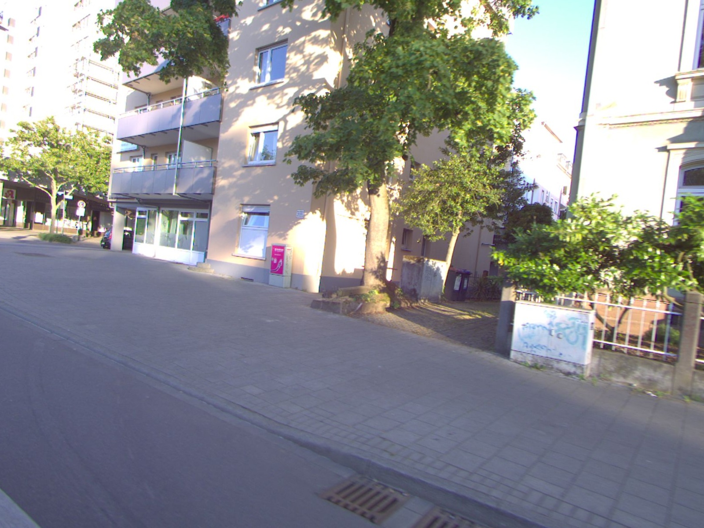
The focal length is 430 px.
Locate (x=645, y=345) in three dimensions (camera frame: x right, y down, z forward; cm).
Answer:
(510, 137, 726)

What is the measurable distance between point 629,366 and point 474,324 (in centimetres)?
397

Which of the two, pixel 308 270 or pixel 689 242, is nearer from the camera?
pixel 689 242

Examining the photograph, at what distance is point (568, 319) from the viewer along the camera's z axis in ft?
21.0

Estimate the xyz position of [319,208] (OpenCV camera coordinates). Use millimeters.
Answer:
(-1041, -1712, 14179)

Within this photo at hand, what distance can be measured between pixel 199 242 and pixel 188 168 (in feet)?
12.9

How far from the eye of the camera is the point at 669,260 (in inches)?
229

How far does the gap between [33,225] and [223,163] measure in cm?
4413

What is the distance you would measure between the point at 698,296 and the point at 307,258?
1032 centimetres

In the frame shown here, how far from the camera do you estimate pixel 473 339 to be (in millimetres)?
8284

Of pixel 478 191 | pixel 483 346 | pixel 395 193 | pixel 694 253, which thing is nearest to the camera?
pixel 694 253

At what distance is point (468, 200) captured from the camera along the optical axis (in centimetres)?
1241

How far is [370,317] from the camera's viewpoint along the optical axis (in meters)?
9.82

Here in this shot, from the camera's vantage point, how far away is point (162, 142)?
22.9 metres

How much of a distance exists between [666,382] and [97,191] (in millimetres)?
42758

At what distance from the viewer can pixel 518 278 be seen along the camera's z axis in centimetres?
717

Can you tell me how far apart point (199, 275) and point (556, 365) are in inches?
498

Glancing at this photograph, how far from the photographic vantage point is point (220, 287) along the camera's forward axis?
12.7 metres

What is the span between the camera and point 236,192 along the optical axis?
16.5 meters

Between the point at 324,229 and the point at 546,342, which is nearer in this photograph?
the point at 546,342

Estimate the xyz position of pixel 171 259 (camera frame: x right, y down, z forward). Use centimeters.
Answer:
(-918, -21, 2266)

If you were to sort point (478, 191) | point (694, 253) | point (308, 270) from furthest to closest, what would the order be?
1. point (308, 270)
2. point (478, 191)
3. point (694, 253)

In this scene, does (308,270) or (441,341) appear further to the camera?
(308,270)
